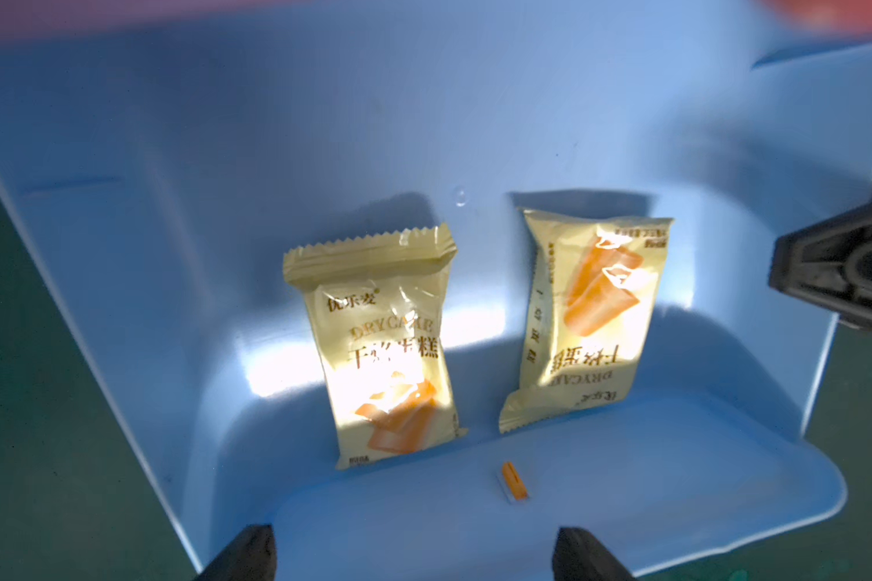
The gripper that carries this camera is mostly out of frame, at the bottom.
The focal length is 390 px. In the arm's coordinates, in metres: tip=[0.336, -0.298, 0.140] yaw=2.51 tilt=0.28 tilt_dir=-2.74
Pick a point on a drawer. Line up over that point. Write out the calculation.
Drawer: at (226, 175)
Where the gripper would land: (391, 418)
Error right in the picture ~ -0.059 m
Error up in the picture ~ 0.092 m
Picture right, in the arm's axes = (cos(yaw), sin(yaw)) = (cos(2.51), sin(2.51)) = (-0.807, 0.590)
Picture up, in the arm's axes = (-sin(yaw), cos(yaw)) = (-0.590, -0.807)
Move = error right * picture right + error up * picture up = -0.059 * (-0.807, 0.590) + 0.092 * (-0.590, -0.807) = (-0.007, -0.109) m
Target = tip + move = (0.336, -0.298) + (-0.007, -0.109) = (0.329, -0.407) m
Distance to move = sqrt((-0.007)**2 + (-0.109)**2) = 0.109 m
Lined up before the move (within 0.02 m)? 0.109 >= 0.02, so no
